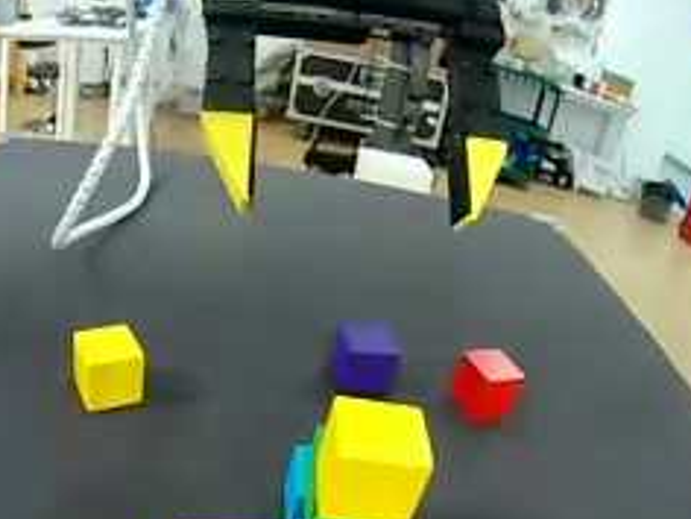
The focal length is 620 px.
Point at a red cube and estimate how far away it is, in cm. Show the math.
Location: (484, 388)
Edges: (487, 350), (487, 423)
Span in pixels = 423 - 350 = 73 px
Physical span ≈ 4.3 cm
Distance from the camera = focal length · physical span / span in pixels = 620 · 4.3 / 73 = 36.5 cm
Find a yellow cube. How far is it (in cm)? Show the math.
Location: (376, 447)
Edges: (321, 457), (431, 469)
Span in pixels = √((431 - 321)² + (469 - 457)²) = 111 px
Physical span ≈ 3.4 cm
Distance from the camera = focal length · physical span / span in pixels = 620 · 3.4 / 111 = 19.0 cm
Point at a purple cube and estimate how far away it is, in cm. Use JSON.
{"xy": [361, 350], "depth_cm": 34.2}
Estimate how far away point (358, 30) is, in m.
0.256
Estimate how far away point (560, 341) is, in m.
0.455
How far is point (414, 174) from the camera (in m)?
2.525
